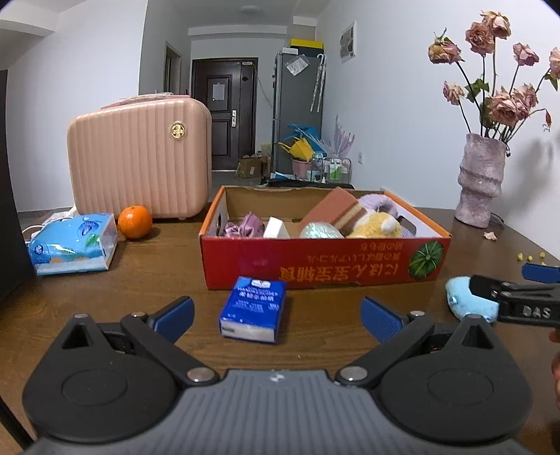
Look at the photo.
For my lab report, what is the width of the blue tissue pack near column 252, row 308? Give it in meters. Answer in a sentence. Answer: The span of the blue tissue pack near column 252, row 308 from edge to edge is 0.056 meters.
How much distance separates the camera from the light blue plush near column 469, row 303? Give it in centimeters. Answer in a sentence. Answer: From the lens, the light blue plush near column 469, row 303 is about 22.9 centimeters away.
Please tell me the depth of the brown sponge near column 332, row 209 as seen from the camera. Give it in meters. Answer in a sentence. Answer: The brown sponge near column 332, row 209 sits 0.382 meters from the camera.
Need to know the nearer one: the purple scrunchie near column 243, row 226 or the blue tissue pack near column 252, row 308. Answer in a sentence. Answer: From the camera's viewpoint, the closer of the purple scrunchie near column 243, row 226 and the blue tissue pack near column 252, row 308 is the blue tissue pack.
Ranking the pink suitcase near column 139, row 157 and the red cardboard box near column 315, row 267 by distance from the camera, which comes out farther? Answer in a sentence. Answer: Comparing the red cardboard box near column 315, row 267 and the pink suitcase near column 139, row 157, the more distant object is the pink suitcase.
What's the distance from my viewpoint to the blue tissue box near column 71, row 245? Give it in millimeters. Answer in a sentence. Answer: The z-distance from the camera to the blue tissue box near column 71, row 245 is 283 millimeters.
